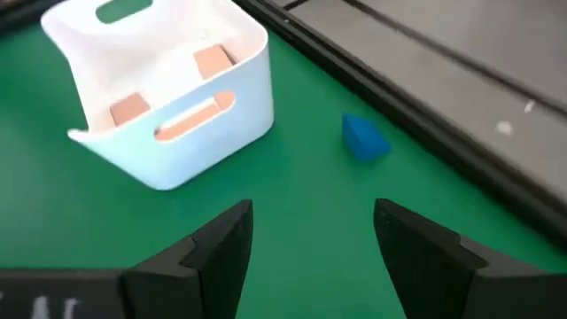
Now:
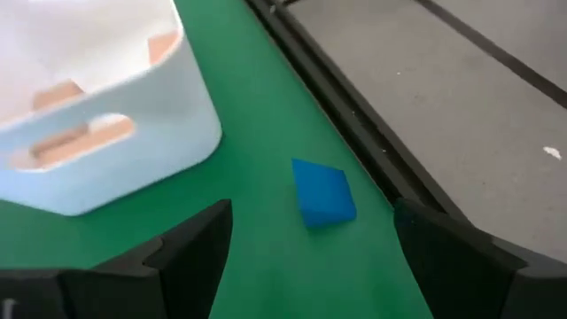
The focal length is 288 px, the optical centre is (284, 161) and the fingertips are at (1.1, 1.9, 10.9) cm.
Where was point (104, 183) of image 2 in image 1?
[198, 156]
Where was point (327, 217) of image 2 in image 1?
[371, 152]
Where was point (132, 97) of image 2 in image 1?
[239, 78]
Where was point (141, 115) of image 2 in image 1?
[241, 93]
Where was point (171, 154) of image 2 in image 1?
[246, 128]
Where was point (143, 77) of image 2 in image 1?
[249, 62]
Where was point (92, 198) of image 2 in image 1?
[183, 171]
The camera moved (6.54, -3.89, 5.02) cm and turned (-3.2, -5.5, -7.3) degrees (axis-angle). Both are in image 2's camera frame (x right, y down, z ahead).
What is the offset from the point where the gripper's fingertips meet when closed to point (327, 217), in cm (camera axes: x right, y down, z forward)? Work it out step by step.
In image 1: (371, 152)
Lens distortion: small
With the camera's turn undone = (371, 152) rotated by (3.2, 5.5, 7.3) degrees = (404, 149)
Disparity in x = 404 − 327 = 77 px
Pixels from centre = 404 − 284 = 120 px
Depth = (focal length × move right − pixels from centre × move ahead) ÷ disparity = (288 × 6.54 − 120 × 5.02) ÷ 77 = (1883.52 − 602.4) ÷ 77 = 1281.12 ÷ 77 = 16.6 cm
Right of the camera = (x − centre x) × depth ÷ focal length = (327 − 284) × 16.6 ÷ 288 = 2.5 cm
Down from the camera = (y − centre y) × depth ÷ focal length = (217 − 161) × 16.6 ÷ 288 = 3.2 cm
Offset = (right, down, depth) − fingertips = (2.5, 3.2, 16.6) − (1.1, 1.9, 10.9) = (1.4, 1.3, 5.7) cm
Between the fingers? no
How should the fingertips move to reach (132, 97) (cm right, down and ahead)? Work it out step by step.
In image 1: (239, 78)
Lens distortion: small
With the camera's turn undone = (239, 78) rotated by (3.2, 5.5, 7.3) degrees = (278, 58)
Disparity in x = 278 − 132 = 146 px
Pixels from centre = 278 − 284 = -6 px
Depth = (focal length × move right − pixels from centre × move ahead) ÷ disparity = (288 × 6.54 − (-6) × 5.02) ÷ 146 = (1883.52 − (-30.12)) ÷ 146 = 1913.64 ÷ 146 = 13.1 cm
Right of the camera = (x − centre x) × depth ÷ focal length = (132 − 284) × 13.1 ÷ 288 = -6.9 cm
Down from the camera = (y − centre y) × depth ÷ focal length = (97 − 161) × 13.1 ÷ 288 = -2.9 cm
Offset = (right, down, depth) − fingertips = (-6.9, -2.9, 13.1) − (1.1, 1.9, 10.9) = (-8.0, -4.8, 2.2) cm
Between the fingers? no
